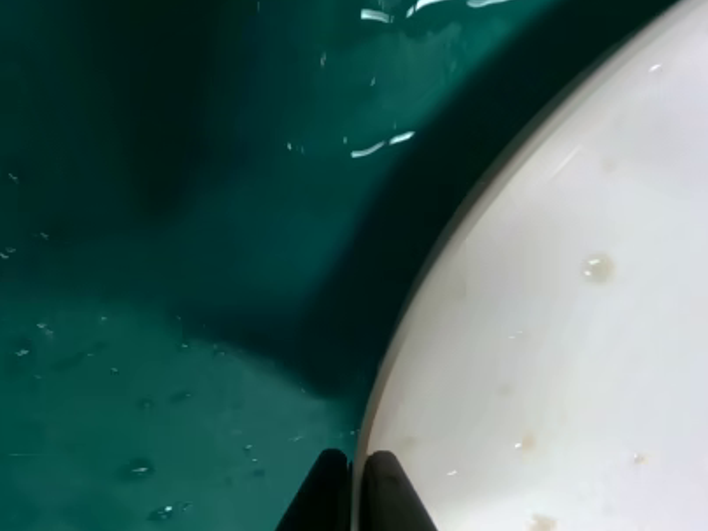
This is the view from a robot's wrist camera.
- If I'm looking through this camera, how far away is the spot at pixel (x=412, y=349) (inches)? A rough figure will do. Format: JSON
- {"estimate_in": 4}
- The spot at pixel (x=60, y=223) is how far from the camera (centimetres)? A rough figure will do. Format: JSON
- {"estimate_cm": 9}
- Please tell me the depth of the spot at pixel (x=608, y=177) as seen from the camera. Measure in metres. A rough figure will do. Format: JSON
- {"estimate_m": 0.10}
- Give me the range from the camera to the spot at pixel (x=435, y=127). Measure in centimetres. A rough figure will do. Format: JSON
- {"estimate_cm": 9}
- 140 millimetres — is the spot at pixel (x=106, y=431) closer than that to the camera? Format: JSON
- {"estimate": true}
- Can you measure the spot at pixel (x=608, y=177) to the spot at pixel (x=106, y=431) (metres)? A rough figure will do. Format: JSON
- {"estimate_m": 0.10}
